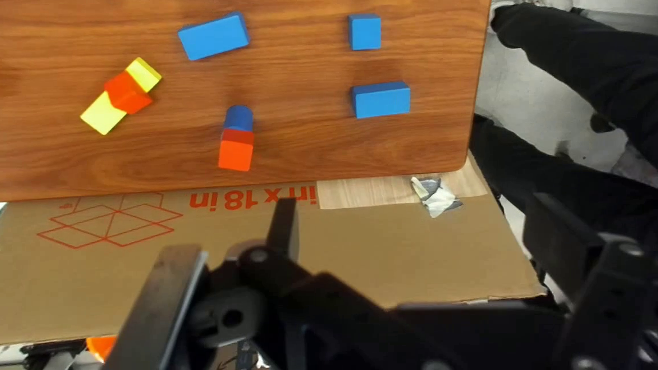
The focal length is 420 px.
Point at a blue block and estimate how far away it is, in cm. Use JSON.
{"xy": [208, 39], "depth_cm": 39.3}
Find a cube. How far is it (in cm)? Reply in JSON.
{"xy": [366, 24], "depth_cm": 40.4}
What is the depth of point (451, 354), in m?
0.073
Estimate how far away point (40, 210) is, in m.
0.489
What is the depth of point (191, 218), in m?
0.481
